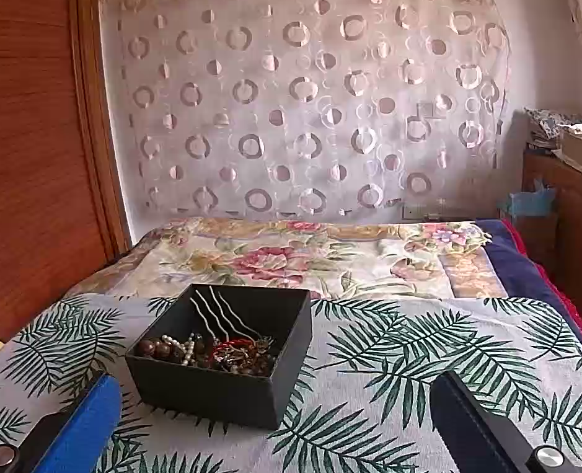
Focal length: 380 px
Less than 3.2 meters between the lens and the surface at <181, 232>? Yes or no? Answer: Yes.
Please verify whether the lens is less than 3 meters from the surface at <137, 5>. Yes or no? Answer: Yes.
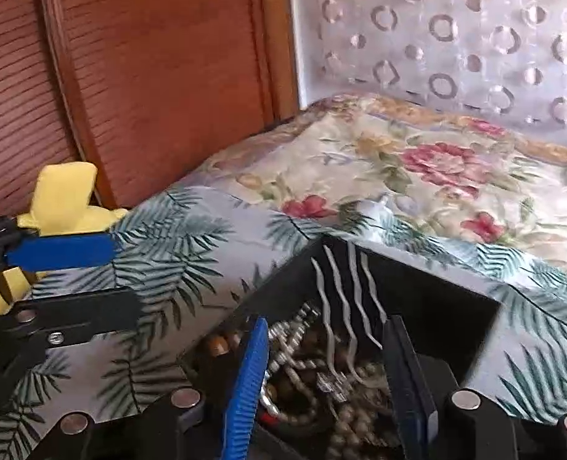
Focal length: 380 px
Less than 1 meter between the lens and the surface at <400, 8>? Yes or no? Answer: No.
Please verify whether the lens is less than 2 meters from the surface at <198, 9>. Yes or no? Answer: Yes.
